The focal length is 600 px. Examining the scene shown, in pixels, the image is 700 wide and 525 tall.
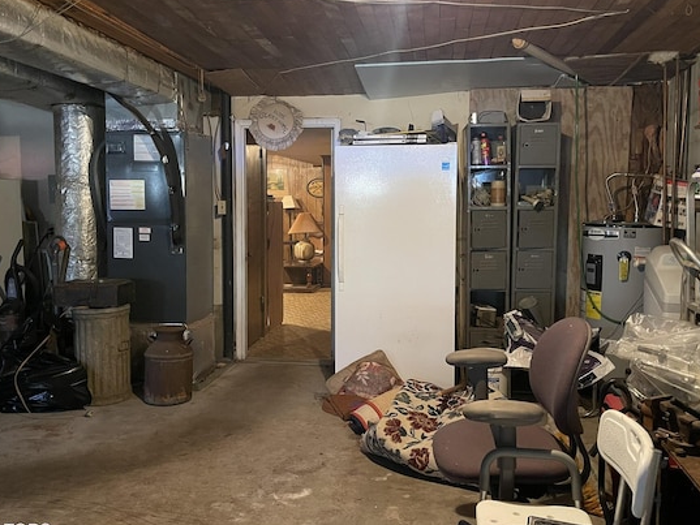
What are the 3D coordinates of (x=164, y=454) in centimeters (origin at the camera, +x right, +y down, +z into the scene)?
(-99, 103, 324)

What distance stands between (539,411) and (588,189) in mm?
3249

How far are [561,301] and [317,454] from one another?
2485 millimetres

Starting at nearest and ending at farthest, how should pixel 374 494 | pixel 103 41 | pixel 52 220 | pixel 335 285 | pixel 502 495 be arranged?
1. pixel 502 495
2. pixel 374 494
3. pixel 103 41
4. pixel 335 285
5. pixel 52 220

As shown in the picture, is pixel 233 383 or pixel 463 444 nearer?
pixel 463 444

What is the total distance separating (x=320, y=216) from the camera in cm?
1011

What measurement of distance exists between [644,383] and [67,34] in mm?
3089

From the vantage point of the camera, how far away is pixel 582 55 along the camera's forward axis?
3943 millimetres

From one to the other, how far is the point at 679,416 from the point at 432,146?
247 cm

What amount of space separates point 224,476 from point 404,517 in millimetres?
920

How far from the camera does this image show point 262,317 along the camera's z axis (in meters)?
5.90

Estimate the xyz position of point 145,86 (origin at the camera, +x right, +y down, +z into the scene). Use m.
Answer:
(-1.33, -1.14, 3.86)

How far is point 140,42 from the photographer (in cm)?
354

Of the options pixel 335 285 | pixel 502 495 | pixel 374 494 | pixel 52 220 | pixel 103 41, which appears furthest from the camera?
pixel 52 220

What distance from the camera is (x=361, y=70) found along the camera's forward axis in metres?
4.17

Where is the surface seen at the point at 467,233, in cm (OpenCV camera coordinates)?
(85, -21, 441)

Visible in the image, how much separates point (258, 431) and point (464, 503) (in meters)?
1.33

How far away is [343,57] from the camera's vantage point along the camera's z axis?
3.93 metres

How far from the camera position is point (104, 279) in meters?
4.12

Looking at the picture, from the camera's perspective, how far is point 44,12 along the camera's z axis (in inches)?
111

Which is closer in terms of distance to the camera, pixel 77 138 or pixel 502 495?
pixel 502 495

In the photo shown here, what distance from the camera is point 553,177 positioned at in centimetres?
442

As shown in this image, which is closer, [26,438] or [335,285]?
[26,438]
